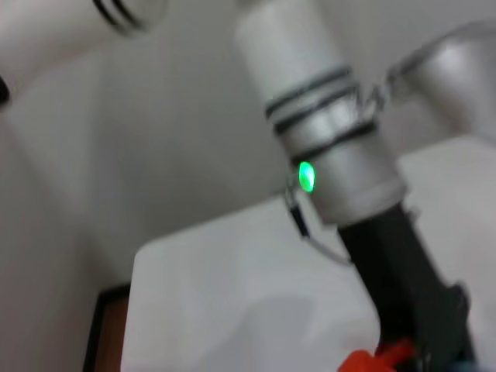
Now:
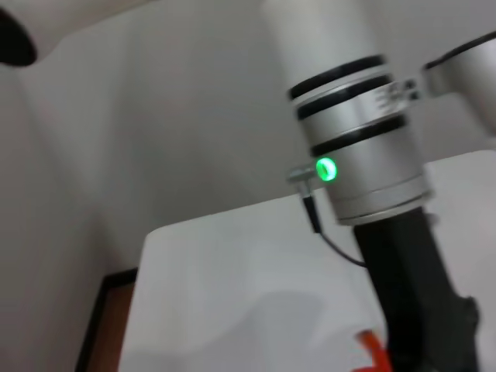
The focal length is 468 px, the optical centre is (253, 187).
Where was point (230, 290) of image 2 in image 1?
[223, 299]
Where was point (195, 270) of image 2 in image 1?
[187, 282]
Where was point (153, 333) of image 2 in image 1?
[151, 350]
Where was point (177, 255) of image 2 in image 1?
[169, 269]
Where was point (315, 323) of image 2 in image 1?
[308, 325]
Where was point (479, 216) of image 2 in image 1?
[459, 204]
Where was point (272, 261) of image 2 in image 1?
[262, 267]
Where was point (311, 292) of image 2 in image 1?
[303, 294]
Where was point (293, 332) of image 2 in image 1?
[288, 336]
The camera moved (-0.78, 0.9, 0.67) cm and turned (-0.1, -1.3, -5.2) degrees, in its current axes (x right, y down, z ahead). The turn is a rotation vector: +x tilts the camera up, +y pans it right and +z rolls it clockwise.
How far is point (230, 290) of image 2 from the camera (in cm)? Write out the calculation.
In image 1: (223, 299)
Lens distortion: small
With the camera's turn undone = (223, 299) rotated by (0.1, 1.3, 5.2) degrees = (224, 295)
Parallax in x = 224 - 230 = -6 px, too small to triangulate
Estimated depth ~ 57.1 cm
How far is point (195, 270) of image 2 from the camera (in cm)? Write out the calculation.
In image 1: (187, 282)
Lens distortion: small
With the camera's turn undone = (187, 282) rotated by (0.1, 1.3, 5.2) degrees = (190, 275)
Parallax in x = 190 - 195 = -5 px, too small to triangulate
Estimated depth ~ 63.0 cm
